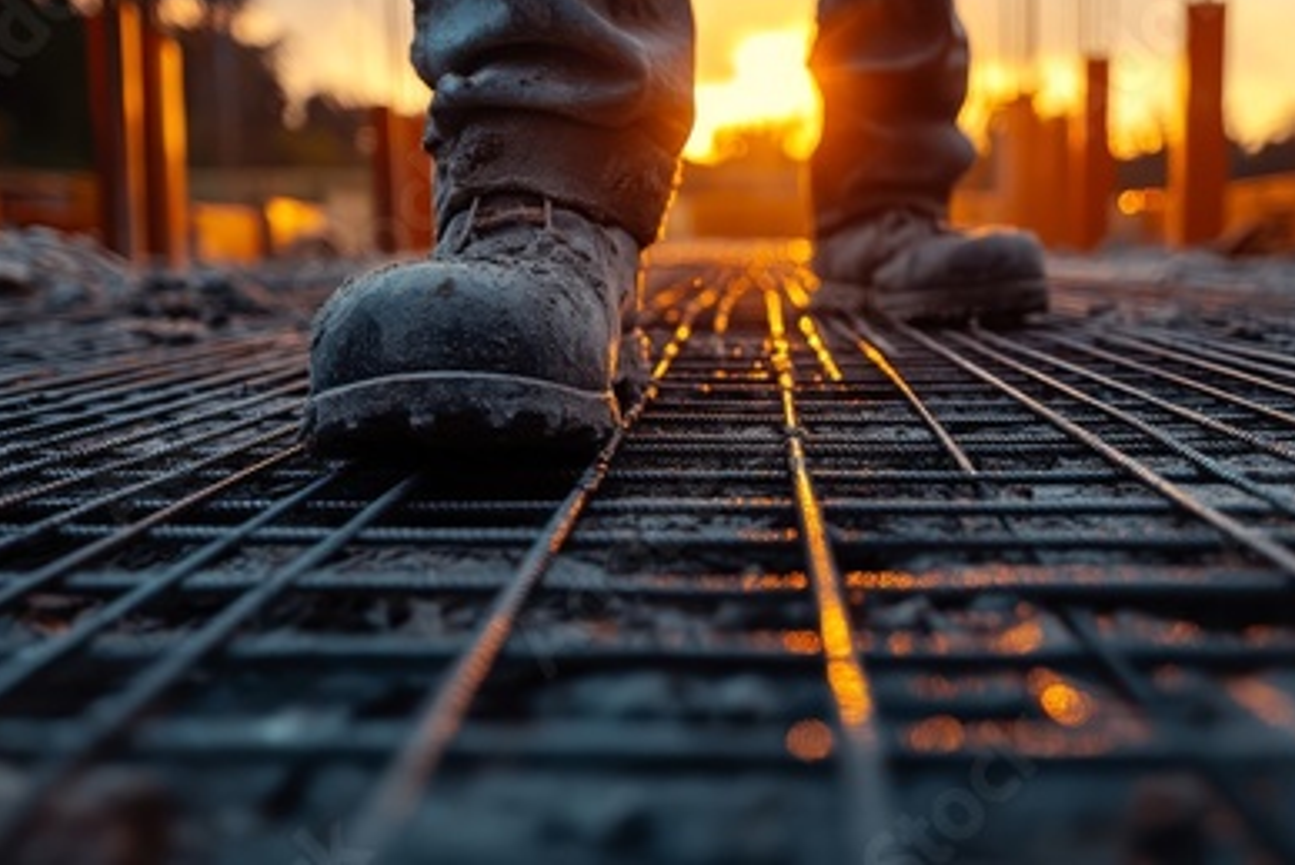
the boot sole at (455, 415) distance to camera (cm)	65.3
